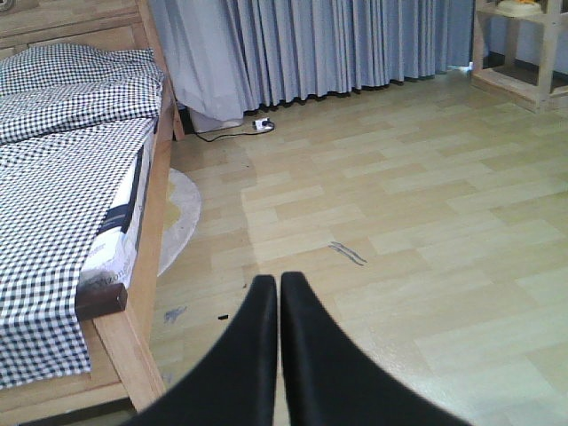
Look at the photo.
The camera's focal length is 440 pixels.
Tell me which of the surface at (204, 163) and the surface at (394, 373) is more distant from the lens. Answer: The surface at (204, 163).
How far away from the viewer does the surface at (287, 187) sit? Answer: 212 cm.
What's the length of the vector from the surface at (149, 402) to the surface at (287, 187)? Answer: 125 cm.
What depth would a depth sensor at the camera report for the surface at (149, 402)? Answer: 104 cm.
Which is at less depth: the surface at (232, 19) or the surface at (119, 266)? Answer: The surface at (119, 266).
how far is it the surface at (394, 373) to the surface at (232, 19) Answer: 234 cm.
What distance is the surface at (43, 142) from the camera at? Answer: 168 cm.
